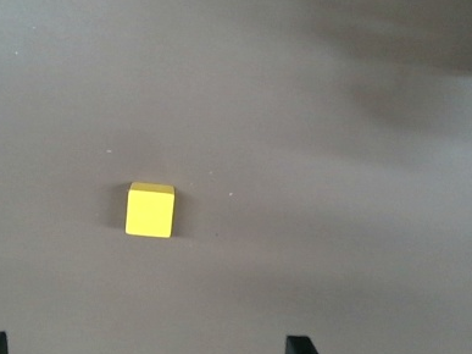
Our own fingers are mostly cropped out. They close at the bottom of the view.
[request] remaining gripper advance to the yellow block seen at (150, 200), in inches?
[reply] 13.8
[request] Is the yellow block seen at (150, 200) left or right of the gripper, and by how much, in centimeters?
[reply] left by 2.0
